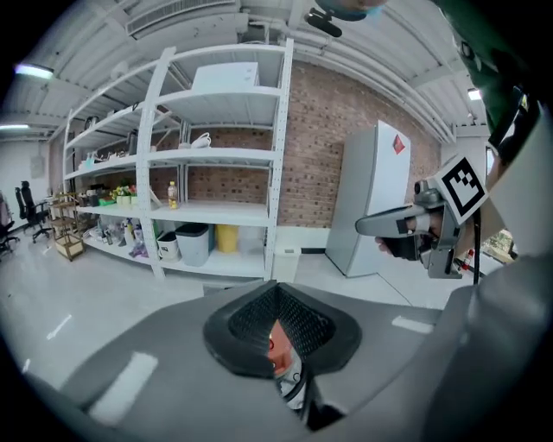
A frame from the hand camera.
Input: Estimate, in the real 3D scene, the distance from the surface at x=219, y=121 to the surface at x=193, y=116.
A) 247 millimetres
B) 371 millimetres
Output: A
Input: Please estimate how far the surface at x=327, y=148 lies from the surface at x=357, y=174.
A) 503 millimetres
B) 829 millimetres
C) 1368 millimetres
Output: A
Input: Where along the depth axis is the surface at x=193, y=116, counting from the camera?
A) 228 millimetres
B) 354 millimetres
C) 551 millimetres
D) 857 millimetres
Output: D
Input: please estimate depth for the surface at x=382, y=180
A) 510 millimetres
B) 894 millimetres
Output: B
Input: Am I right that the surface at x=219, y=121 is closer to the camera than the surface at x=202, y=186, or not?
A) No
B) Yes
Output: B
